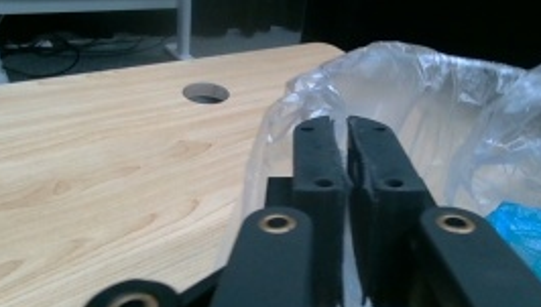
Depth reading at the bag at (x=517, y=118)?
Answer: approx. 19.8 cm
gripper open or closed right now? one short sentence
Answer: The gripper looks closed, or very nearly so.
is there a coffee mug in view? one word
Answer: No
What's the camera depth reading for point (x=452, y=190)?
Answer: approx. 20.8 cm
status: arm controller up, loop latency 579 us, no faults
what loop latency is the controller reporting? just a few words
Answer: 579 us
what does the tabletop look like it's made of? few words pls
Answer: Light wood or wood-effect laminate
